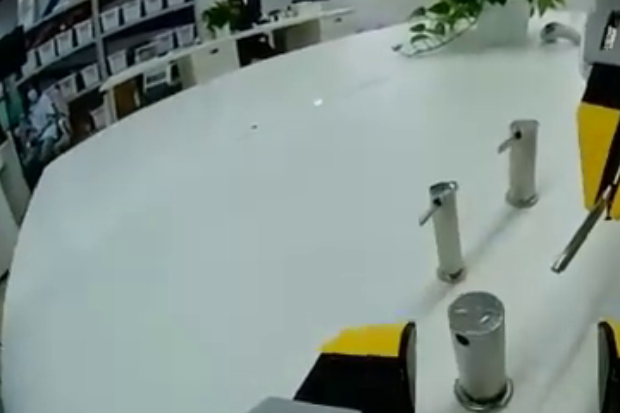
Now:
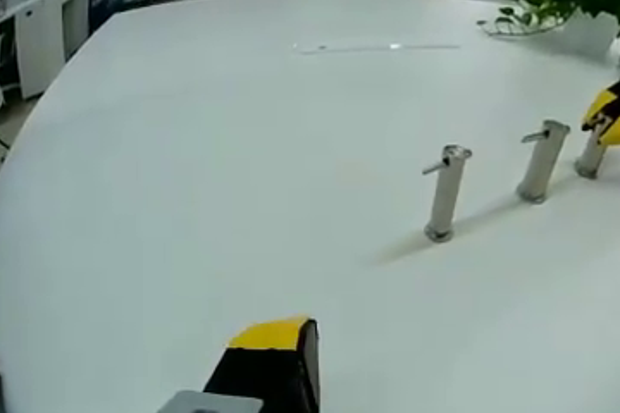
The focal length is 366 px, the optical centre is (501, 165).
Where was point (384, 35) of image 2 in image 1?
[308, 93]
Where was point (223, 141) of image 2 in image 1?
[196, 262]
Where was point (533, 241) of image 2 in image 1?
[545, 244]
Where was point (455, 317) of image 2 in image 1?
[509, 351]
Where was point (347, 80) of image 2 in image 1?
[292, 152]
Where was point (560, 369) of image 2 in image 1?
out of view
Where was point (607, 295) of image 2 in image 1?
out of view
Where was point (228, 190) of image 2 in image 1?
[223, 312]
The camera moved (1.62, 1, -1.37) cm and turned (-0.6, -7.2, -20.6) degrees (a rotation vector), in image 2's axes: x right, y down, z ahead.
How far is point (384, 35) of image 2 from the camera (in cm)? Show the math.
In image 1: (308, 93)
Lens distortion: too large to triangulate
Estimated depth ≈ 59.6 cm
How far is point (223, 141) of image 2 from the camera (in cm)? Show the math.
In image 1: (196, 262)
Lens distortion: too large to triangulate
Estimated depth ≈ 24.0 cm
